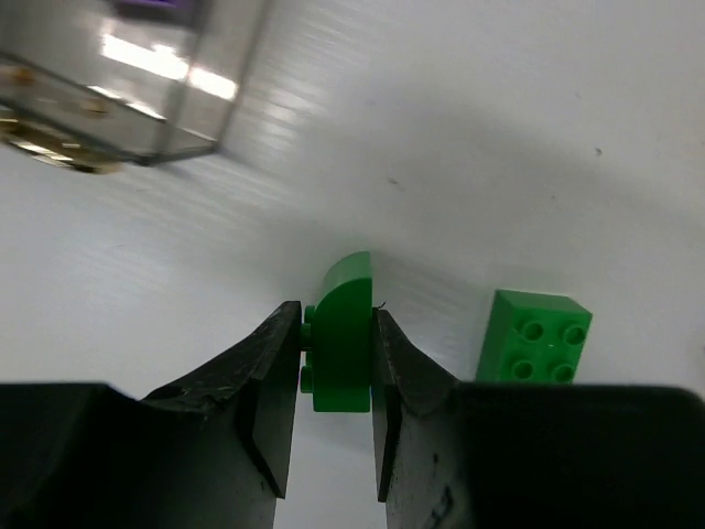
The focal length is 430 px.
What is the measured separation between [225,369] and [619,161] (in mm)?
161

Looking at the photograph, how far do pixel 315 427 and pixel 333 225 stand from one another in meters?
0.091

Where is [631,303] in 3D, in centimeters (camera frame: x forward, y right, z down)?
(18.0, 11.7, 1.5)

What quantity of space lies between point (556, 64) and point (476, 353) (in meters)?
0.115

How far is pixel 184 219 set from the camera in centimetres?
16.4

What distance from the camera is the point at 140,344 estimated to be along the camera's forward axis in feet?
0.582

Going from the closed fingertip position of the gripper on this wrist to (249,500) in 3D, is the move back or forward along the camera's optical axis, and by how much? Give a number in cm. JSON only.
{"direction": "back", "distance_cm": 7.2}

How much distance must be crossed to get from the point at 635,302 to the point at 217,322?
17.4cm

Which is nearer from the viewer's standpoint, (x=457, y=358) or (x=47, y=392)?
(x=47, y=392)

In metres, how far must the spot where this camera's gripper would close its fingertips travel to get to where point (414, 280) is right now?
0.041

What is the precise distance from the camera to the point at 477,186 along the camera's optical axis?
164mm

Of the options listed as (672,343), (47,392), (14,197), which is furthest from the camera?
(672,343)

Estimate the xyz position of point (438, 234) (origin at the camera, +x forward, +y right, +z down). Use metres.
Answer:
(0.169, 0.034, -0.013)

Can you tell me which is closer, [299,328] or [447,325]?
[299,328]

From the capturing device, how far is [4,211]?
0.161 m

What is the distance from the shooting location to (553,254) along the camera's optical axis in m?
0.173

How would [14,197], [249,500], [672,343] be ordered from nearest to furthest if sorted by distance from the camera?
[249,500] < [14,197] < [672,343]

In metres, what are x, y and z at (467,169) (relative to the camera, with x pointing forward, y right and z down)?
(0.162, 0.043, -0.037)

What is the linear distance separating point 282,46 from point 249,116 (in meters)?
0.026

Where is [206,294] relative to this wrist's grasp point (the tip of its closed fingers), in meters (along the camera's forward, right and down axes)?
(0.023, -0.052, -0.006)

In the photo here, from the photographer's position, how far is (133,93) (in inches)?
5.90

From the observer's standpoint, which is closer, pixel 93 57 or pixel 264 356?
pixel 264 356

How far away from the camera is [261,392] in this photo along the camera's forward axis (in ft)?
0.267

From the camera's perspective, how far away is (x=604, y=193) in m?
0.167

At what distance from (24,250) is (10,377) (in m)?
0.057

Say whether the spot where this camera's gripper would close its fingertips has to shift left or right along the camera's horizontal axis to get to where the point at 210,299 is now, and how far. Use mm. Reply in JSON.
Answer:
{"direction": "left", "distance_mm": 51}

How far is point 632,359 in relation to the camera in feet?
0.615
